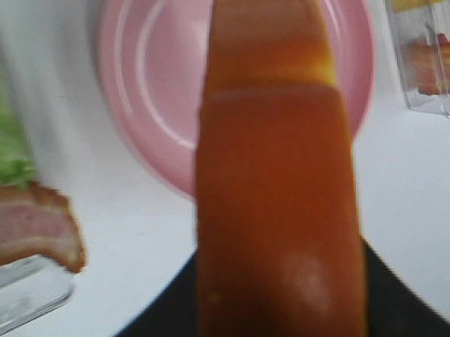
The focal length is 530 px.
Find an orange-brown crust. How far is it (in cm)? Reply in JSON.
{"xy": [274, 202], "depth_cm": 6.3}
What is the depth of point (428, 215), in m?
0.489
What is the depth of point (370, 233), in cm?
45.2
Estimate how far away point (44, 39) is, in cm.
32.1
